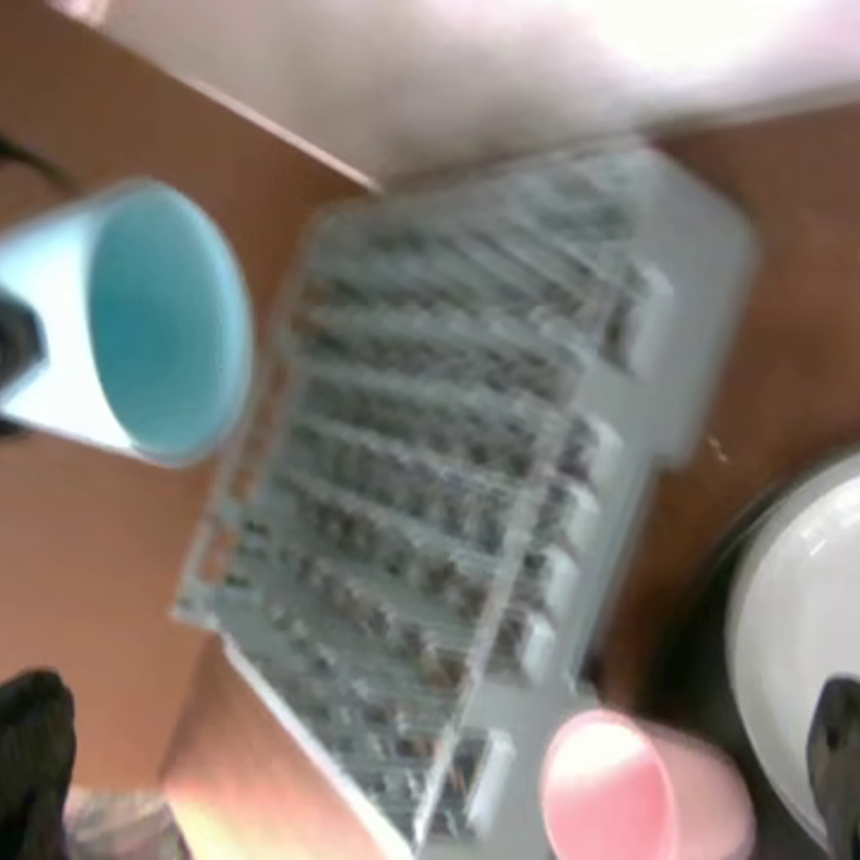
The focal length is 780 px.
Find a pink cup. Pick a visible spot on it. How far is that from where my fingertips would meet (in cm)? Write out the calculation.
Where the fingertips would meet: pixel (435, 714), depth ≈ 9.5 cm
Pink cup: pixel (643, 789), depth ≈ 37.8 cm
Ahead = object depth − fingertip depth = 37.8 − 9.5 = 28.3 cm
Right of the fingertips ≈ 10.1 cm
Down from the fingertips ≈ 14.1 cm
Straight-line distance = √(ahead² + right² + down²) = √(28.3² + 10.1² + 14.1²) = 33.2 cm
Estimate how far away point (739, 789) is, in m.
0.379
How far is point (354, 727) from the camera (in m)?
0.634
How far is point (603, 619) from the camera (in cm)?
48.2
